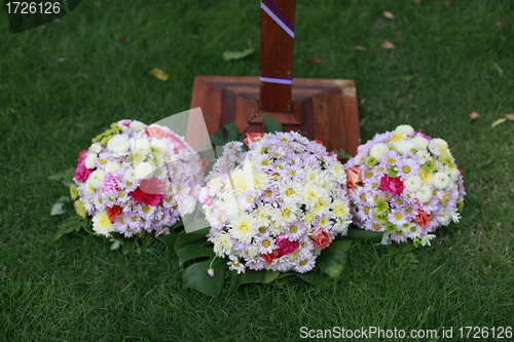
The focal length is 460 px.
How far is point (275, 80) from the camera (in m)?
2.32
